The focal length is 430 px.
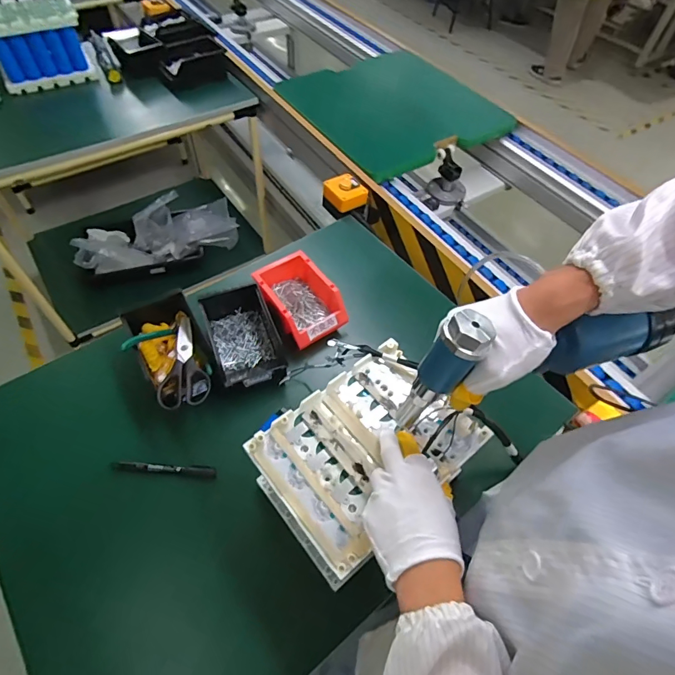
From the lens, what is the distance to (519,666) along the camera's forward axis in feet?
0.945

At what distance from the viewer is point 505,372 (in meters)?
0.366

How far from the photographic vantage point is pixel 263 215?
182.8 cm

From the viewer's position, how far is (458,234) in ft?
5.109

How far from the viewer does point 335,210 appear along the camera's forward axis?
1.020 m

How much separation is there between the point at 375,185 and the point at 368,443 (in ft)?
2.351

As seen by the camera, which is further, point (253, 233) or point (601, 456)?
point (253, 233)

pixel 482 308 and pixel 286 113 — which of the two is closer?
pixel 482 308

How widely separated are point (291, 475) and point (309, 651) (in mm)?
232

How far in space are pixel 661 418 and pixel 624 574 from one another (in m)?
0.138

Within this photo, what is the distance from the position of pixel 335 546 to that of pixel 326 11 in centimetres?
221.3

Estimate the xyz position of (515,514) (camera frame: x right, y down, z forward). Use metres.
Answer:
(0.151, 0.150, 0.362)

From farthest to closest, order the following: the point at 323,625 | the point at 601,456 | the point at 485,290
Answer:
1. the point at 485,290
2. the point at 323,625
3. the point at 601,456

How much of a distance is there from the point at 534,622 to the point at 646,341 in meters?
0.304

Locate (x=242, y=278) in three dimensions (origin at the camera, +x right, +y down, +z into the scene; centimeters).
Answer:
(-20.3, -12.7, 91.3)

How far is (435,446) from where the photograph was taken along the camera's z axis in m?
0.508

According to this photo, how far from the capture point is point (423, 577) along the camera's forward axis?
358 millimetres

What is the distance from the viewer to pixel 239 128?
182.9 cm

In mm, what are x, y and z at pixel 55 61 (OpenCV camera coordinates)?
(-873, -854, 1317)

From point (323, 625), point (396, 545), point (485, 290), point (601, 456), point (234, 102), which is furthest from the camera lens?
point (234, 102)

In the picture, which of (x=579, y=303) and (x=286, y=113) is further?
(x=286, y=113)

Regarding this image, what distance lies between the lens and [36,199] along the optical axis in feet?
7.503

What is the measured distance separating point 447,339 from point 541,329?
8.3 cm
